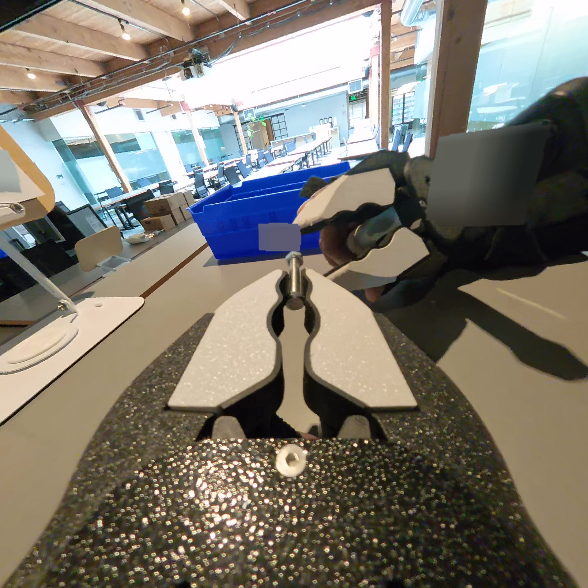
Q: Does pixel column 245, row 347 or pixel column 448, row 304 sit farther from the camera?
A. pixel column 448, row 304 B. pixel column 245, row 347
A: A
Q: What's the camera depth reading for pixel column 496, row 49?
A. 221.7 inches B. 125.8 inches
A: B
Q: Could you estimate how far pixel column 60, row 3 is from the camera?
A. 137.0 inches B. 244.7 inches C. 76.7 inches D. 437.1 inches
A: A
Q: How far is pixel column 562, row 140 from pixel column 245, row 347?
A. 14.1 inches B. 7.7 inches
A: B
